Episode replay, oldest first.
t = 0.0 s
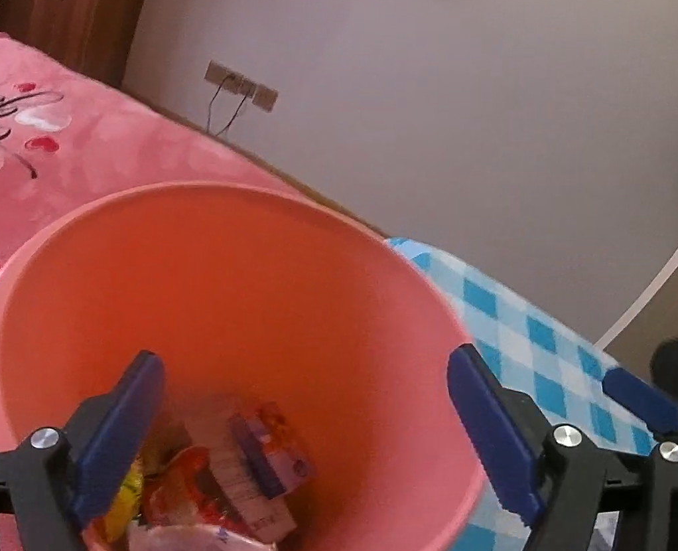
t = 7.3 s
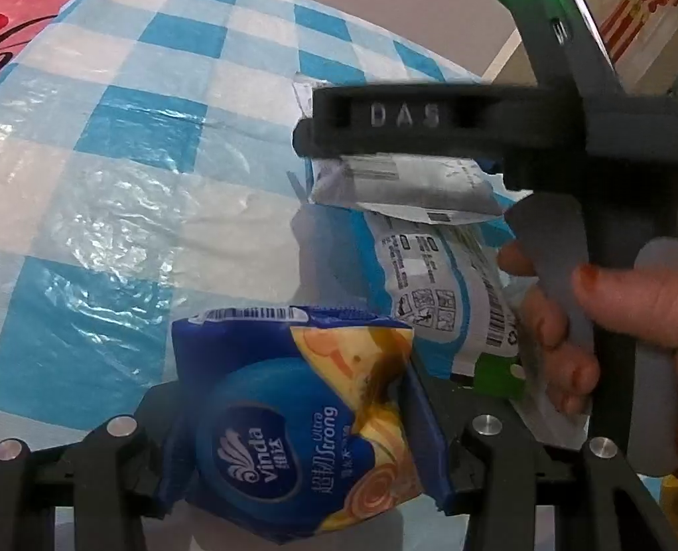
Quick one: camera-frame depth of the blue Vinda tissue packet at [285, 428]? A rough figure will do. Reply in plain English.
Roughly 8 centimetres.
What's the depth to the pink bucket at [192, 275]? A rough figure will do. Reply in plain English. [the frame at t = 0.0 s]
The depth is 23 centimetres.
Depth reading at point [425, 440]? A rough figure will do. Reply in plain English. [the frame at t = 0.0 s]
The depth is 20 centimetres.
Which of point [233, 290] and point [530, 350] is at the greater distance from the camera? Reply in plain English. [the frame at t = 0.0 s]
Probably point [530, 350].
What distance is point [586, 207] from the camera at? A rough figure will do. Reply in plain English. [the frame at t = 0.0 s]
Roughly 135 centimetres from the viewpoint.
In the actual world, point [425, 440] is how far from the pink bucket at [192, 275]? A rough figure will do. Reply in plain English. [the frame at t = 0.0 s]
Roughly 16 centimetres.
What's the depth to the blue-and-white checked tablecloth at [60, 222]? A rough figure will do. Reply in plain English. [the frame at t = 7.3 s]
Roughly 13 centimetres.
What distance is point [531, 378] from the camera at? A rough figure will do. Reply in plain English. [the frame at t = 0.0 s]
The camera is 45 centimetres from point [531, 378].
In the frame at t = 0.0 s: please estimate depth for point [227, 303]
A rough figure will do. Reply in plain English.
Around 25 centimetres.
